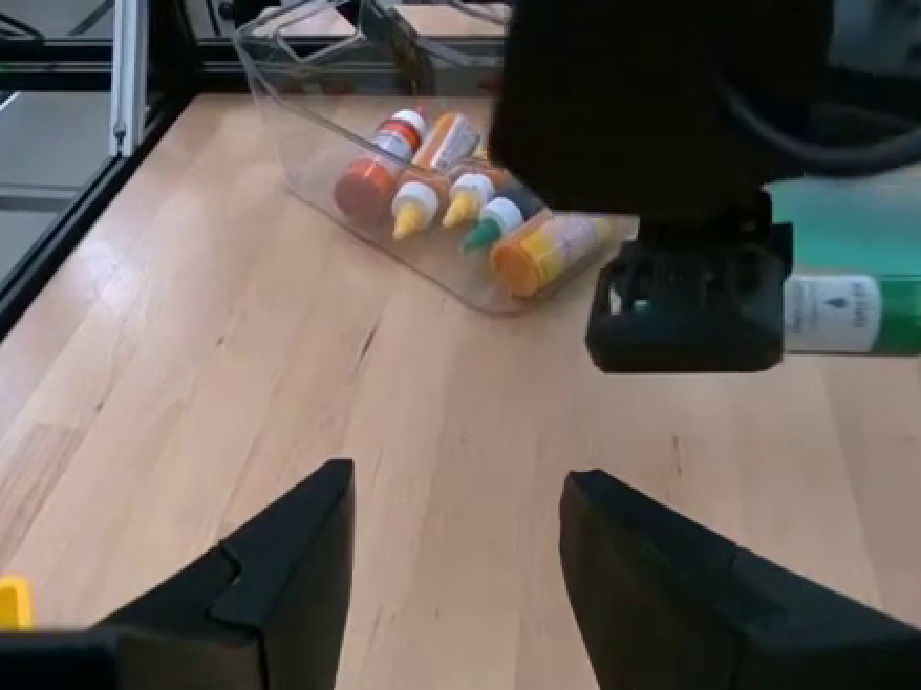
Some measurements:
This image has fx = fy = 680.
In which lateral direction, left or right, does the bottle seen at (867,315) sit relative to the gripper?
right
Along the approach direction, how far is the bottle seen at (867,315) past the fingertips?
3.6 in
